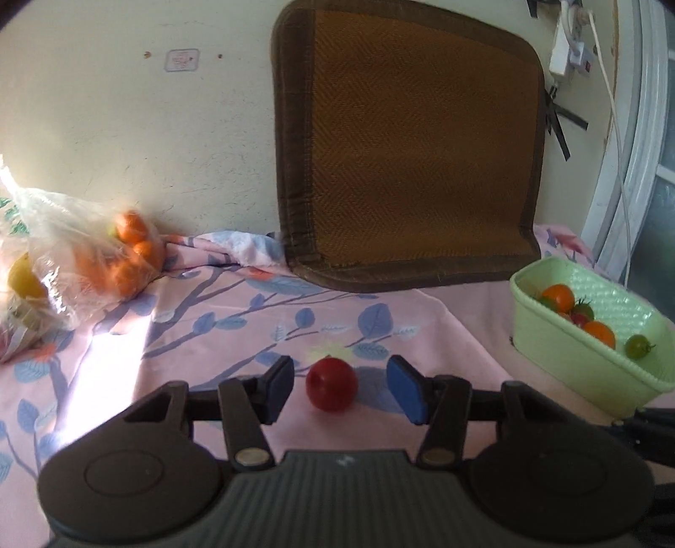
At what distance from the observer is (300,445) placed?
0.142 metres

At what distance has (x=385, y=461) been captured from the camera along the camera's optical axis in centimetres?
5.8

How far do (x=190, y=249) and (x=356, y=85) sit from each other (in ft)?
0.780

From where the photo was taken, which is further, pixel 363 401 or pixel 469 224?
pixel 469 224

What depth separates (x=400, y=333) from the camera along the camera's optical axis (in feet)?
0.768

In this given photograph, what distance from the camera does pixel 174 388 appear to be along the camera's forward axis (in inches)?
3.37

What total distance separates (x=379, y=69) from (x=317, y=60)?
0.065 metres

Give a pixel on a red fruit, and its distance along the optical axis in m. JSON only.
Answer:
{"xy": [332, 388], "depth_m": 0.154}

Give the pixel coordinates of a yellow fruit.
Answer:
(27, 277)

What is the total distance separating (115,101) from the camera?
0.674ft

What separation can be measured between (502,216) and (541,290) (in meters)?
0.172

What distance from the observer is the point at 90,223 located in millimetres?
211

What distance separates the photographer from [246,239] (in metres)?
0.305

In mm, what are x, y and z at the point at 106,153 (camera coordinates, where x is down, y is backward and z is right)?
(-140, -229, -244)

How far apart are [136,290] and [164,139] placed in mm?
151

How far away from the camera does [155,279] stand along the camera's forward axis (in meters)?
0.265

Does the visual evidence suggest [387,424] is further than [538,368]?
No

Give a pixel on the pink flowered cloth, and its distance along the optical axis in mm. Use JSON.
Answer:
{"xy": [219, 328], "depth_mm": 216}

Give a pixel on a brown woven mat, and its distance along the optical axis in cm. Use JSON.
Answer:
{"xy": [414, 168], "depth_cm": 33.4}

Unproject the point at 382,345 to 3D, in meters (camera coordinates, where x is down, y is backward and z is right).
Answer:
(0.039, -0.219, 0.026)

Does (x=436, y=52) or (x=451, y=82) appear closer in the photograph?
(x=436, y=52)
